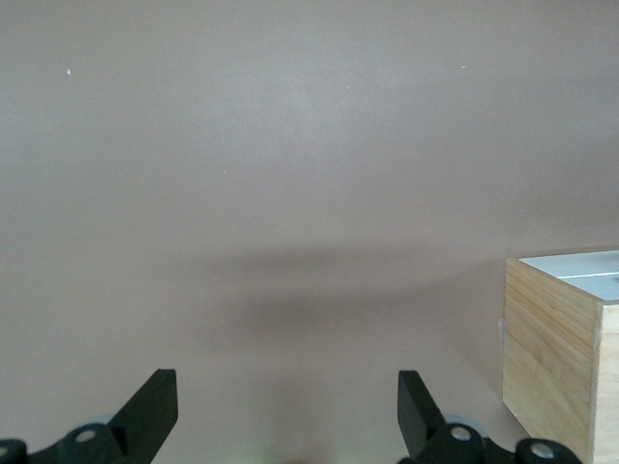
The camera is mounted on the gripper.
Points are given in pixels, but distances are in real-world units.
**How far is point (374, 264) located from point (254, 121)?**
about 0.282 metres

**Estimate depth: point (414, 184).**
about 0.563 metres

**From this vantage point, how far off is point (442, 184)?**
about 0.564 metres

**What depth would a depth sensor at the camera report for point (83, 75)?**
about 0.528 metres

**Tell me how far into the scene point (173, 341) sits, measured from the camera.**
about 0.615 metres

